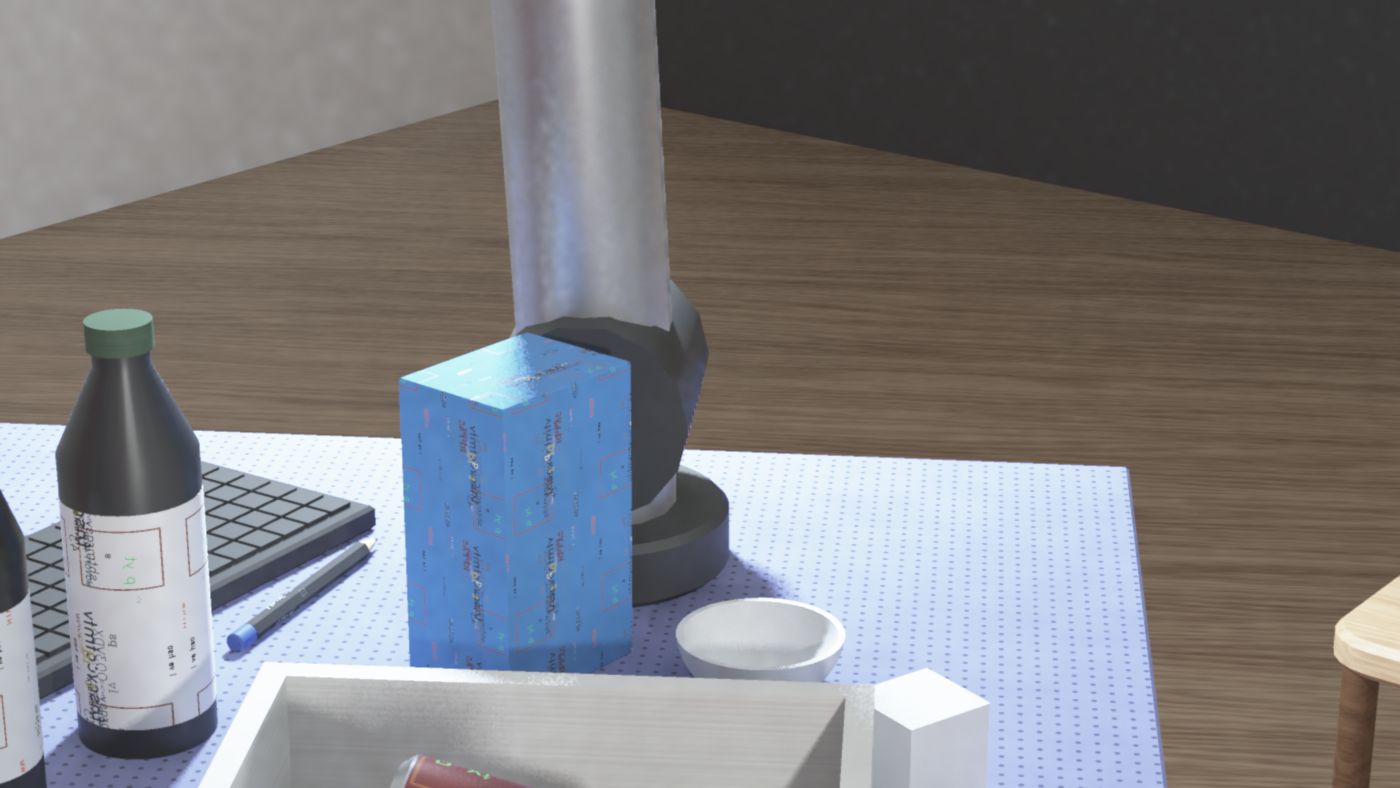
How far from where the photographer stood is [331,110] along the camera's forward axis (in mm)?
5139

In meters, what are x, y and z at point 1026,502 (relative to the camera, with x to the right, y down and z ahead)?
(0.183, 0.061, 1.531)

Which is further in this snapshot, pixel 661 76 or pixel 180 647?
pixel 661 76

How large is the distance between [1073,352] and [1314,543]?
746mm

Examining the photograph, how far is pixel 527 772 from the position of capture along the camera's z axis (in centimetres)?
115.9

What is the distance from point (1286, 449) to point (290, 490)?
2.406m

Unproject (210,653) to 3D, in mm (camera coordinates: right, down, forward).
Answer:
(-225, 119, 1253)

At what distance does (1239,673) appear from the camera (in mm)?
3035

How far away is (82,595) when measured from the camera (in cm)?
121.9

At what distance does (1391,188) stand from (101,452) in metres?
3.616

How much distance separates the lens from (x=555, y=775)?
3.800 ft

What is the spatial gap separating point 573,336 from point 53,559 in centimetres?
30.0

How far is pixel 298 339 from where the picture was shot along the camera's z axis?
4102mm

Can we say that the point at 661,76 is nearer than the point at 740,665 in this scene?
No

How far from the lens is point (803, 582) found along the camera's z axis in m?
1.427

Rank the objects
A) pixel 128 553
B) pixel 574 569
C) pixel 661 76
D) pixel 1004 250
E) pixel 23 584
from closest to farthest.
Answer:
pixel 23 584 → pixel 128 553 → pixel 574 569 → pixel 1004 250 → pixel 661 76

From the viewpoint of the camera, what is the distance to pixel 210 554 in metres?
1.417
